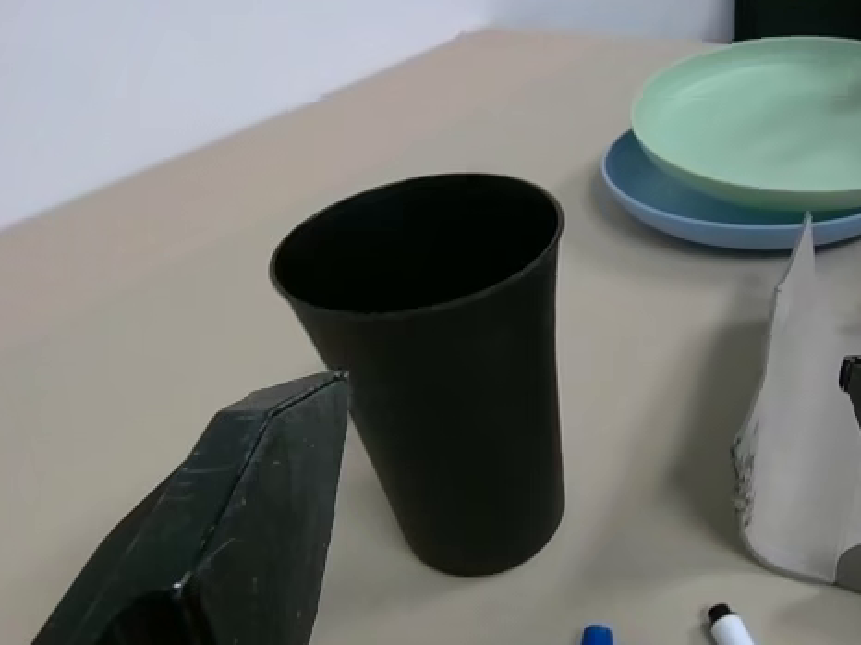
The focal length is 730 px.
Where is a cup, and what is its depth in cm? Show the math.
Pixel: (366, 268)
Opposite edges: (416, 178), (416, 555)
Size in pixels = 555 - 178 = 377 px
Actual size ~ 11.8 cm
Distance = focal length * actual size / size in pixels = 730 * 11.8 / 377 = 22.8 cm
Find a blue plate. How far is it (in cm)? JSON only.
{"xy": [662, 202], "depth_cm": 40.8}
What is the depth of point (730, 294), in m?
0.341
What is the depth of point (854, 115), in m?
0.443
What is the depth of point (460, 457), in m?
0.198
